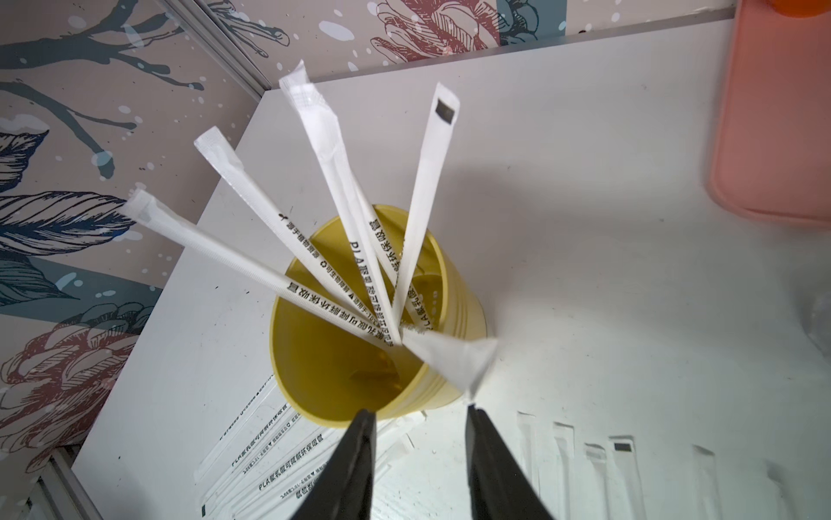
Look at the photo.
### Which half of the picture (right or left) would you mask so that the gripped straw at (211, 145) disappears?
left

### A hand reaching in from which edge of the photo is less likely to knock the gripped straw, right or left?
right

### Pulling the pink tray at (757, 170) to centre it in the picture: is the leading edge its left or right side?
left

